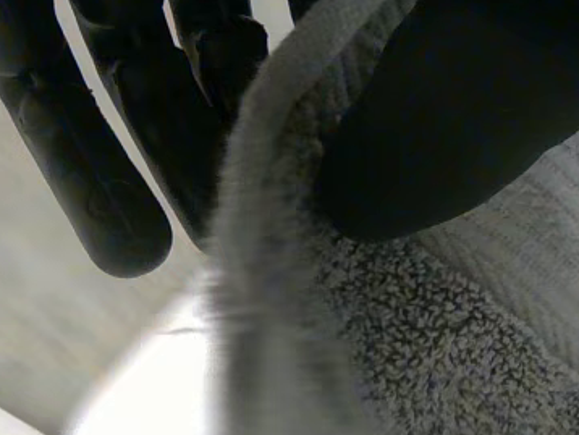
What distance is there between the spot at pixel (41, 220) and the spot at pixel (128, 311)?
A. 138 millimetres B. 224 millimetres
A.
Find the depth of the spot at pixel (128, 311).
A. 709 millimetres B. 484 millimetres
A.
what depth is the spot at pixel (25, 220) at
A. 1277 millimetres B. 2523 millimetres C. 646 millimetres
C.
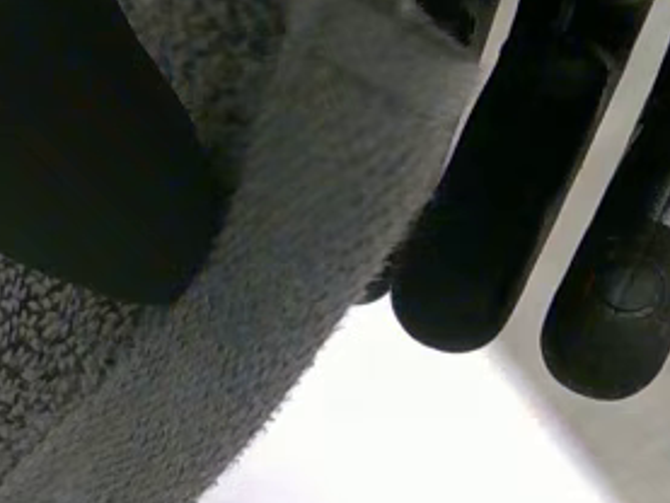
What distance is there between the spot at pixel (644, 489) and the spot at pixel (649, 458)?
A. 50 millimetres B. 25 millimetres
B.
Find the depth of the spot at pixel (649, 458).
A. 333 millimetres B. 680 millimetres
B.
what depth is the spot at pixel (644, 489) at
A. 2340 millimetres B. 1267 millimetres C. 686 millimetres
C.
